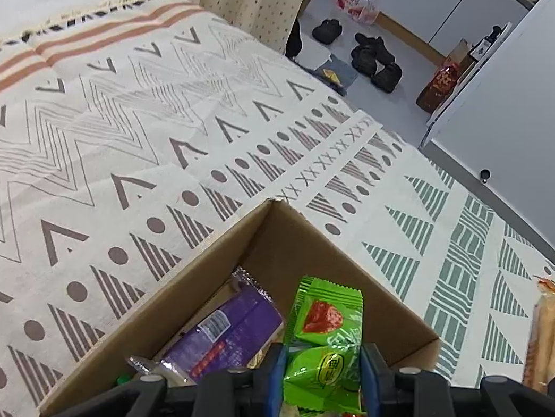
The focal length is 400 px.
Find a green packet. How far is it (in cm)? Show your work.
Pixel: (326, 315)
Endpoints: (286, 344), (359, 346)
Size in the image = √((359 − 286)² + (346 − 344)²) = 73 px
Physical size ≈ 2.7 cm
Depth = focal length × physical size / size in the image = 400 × 2.7 / 73 = 14.8 cm
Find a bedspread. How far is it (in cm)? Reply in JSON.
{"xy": [76, 159], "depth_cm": 30.0}
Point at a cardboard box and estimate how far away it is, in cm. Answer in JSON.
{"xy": [273, 243], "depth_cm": 27.0}
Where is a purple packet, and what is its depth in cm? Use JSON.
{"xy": [232, 334], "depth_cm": 23.6}
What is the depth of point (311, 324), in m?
0.145
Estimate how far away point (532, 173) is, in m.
1.367
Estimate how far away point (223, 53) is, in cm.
50.7
